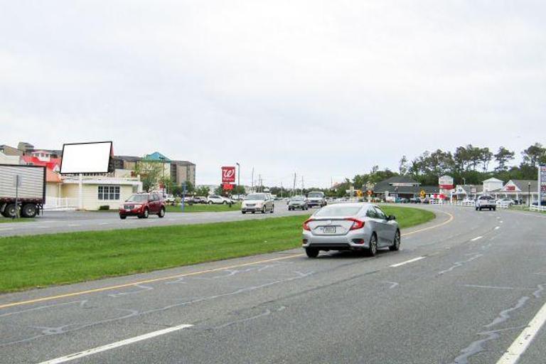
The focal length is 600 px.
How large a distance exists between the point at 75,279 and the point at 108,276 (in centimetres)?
83

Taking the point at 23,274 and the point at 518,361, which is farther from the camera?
the point at 23,274

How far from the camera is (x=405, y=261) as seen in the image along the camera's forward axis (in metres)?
15.1

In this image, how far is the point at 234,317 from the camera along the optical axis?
8047 mm

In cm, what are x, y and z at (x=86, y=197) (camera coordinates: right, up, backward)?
(-2041, -175, -6538)

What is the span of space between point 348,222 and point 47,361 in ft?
37.7

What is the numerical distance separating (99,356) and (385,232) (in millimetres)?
13102

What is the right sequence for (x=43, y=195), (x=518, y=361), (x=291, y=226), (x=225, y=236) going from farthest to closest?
(x=43, y=195) > (x=291, y=226) > (x=225, y=236) > (x=518, y=361)

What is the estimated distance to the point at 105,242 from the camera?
22.0 m

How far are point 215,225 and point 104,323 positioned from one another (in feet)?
78.0

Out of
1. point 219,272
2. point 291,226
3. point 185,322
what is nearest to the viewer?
point 185,322

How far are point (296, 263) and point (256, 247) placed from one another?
17.4ft

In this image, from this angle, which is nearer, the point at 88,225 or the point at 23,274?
the point at 23,274

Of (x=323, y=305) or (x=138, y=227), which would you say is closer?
(x=323, y=305)

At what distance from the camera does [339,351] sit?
245 inches

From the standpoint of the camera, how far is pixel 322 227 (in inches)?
655

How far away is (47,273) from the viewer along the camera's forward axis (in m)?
13.4

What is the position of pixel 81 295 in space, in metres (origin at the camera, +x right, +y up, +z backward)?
(-3.28, -1.94, -10.22)

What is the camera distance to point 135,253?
1914 cm

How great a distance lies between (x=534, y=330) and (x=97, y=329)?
5.33m

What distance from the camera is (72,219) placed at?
132 feet

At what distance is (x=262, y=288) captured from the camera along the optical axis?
10.8 meters

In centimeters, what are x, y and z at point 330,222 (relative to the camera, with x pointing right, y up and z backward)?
(159, -114, -1664)
